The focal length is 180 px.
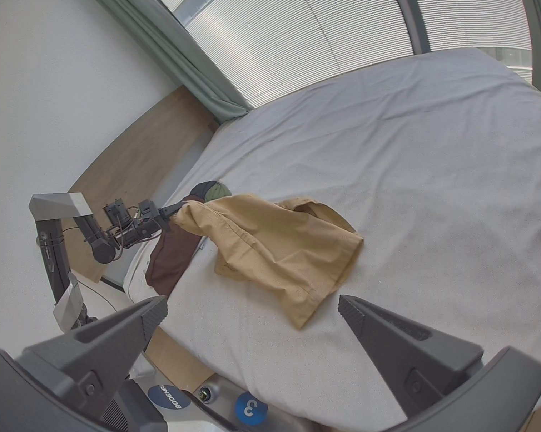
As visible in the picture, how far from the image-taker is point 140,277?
70.2 centimetres

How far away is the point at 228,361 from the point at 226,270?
0.23 m

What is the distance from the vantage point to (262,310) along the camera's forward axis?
0.38 m

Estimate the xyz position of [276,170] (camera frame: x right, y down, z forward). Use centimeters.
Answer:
(2.4, -16.2, 65.3)

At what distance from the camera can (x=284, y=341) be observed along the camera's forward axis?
0.32 meters

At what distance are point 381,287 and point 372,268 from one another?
40mm

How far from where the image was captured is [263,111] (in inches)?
45.76

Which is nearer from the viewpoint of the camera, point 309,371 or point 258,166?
point 309,371

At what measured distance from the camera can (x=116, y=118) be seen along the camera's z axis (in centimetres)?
82.3

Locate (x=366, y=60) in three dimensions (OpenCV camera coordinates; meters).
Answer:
(0.656, -0.997, 0.904)

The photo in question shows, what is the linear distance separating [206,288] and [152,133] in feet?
3.54

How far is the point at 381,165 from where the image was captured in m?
0.43

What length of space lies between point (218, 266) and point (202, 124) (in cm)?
127.4

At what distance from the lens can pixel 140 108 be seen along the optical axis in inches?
37.45

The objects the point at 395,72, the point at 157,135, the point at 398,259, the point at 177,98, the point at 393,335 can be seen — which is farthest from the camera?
the point at 177,98

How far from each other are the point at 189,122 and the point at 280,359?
4.943ft

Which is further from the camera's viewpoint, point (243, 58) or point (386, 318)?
point (243, 58)

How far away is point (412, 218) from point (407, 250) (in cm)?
7.0

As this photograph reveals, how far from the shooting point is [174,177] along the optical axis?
1146mm

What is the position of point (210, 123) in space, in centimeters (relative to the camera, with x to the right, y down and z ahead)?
(-50.2, -78.7, 140.7)

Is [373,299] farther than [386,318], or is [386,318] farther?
[373,299]

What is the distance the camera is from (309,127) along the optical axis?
0.72 metres

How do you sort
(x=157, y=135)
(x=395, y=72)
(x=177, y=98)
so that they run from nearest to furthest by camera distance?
(x=395, y=72)
(x=157, y=135)
(x=177, y=98)
